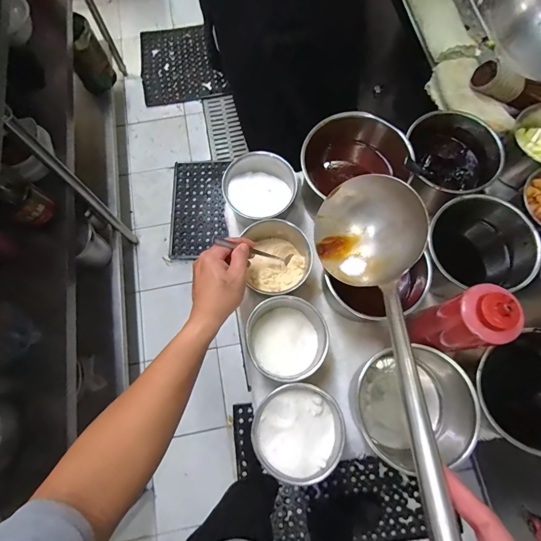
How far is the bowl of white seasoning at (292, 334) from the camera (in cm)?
50.3
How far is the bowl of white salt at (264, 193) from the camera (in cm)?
56.6
